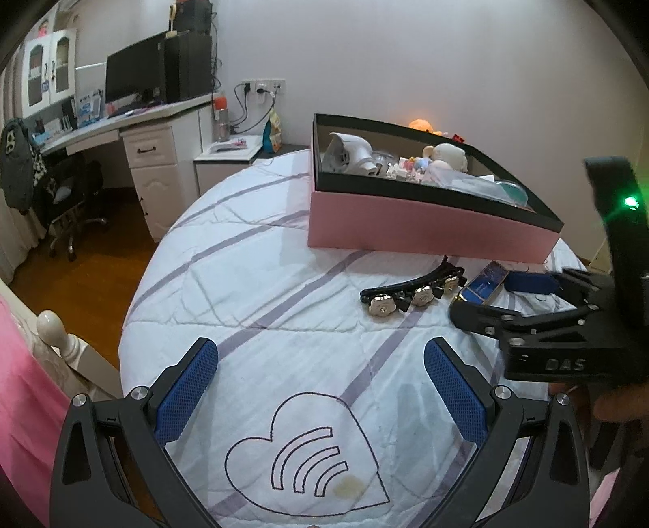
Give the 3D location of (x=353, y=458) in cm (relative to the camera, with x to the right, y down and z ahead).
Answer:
(1.5, 8.1, 8.3)

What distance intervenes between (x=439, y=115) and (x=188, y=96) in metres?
1.34

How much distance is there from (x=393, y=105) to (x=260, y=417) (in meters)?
1.46

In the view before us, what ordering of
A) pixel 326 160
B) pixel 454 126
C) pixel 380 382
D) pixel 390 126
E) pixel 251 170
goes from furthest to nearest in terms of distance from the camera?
pixel 454 126
pixel 390 126
pixel 251 170
pixel 326 160
pixel 380 382

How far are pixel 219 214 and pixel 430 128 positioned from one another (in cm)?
125.7

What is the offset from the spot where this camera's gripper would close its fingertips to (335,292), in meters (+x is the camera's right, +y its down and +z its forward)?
(0.010, -0.019, 0.021)

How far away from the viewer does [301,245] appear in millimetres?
181

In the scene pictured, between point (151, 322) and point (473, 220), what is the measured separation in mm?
238

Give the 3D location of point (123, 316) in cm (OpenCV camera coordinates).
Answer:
(-87.9, 22.1, 85.6)

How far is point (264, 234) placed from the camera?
186mm

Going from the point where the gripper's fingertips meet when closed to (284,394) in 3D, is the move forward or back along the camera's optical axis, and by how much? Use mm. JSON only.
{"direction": "back", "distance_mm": 28}

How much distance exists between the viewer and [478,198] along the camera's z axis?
0.520 ft

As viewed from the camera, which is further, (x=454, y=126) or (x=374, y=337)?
(x=454, y=126)

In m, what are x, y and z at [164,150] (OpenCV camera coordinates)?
(-0.654, -0.494, 0.833)

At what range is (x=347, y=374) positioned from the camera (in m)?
0.11

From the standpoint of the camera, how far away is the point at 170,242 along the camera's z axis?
172 millimetres

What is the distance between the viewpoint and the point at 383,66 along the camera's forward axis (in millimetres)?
964

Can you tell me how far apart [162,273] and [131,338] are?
0.167 feet

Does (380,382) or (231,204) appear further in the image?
(231,204)

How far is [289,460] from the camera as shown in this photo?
0.08 metres

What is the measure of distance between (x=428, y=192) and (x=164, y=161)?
1.11m

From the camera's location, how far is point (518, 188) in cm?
21.5

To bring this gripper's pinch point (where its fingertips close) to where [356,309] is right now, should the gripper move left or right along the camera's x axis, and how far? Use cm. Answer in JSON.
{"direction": "right", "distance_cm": 2.2}

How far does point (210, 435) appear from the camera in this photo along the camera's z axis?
83 mm

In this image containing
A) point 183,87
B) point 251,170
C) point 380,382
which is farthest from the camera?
point 183,87

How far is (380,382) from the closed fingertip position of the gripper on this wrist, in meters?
0.04
